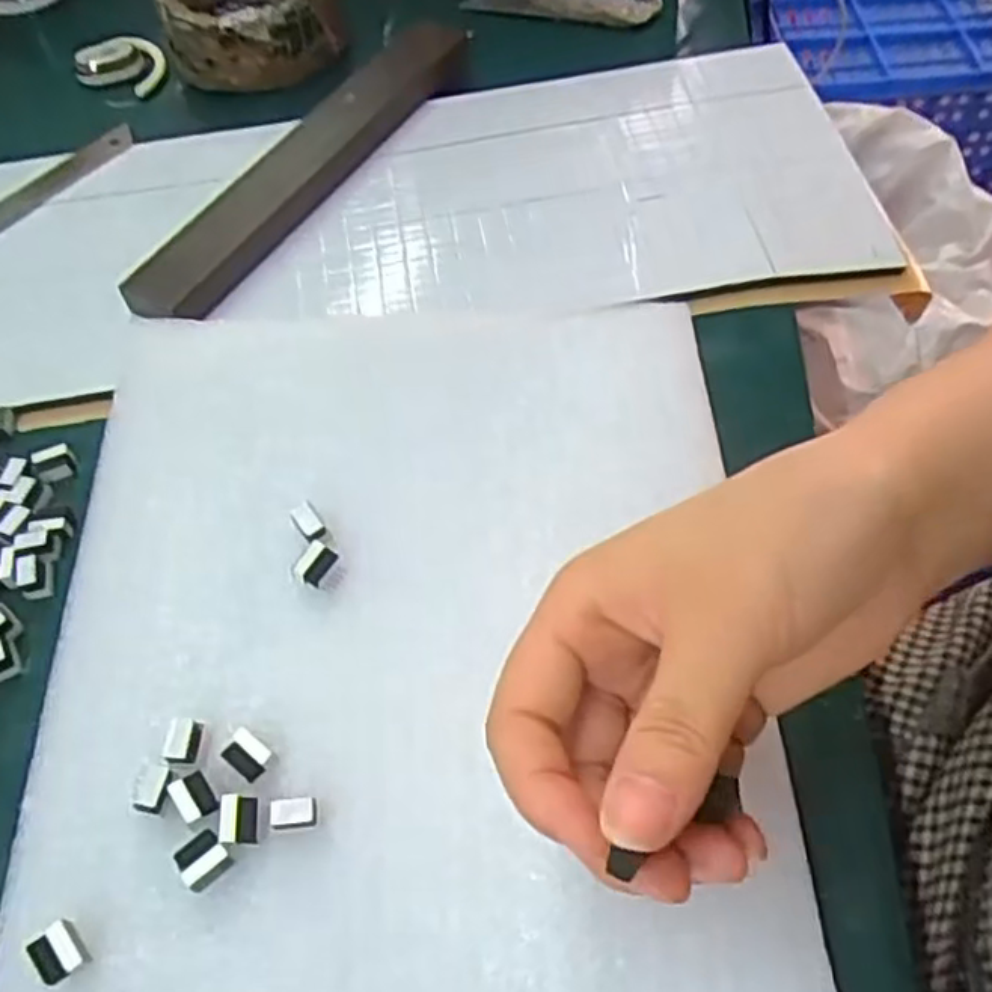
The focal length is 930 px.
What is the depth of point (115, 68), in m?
0.460
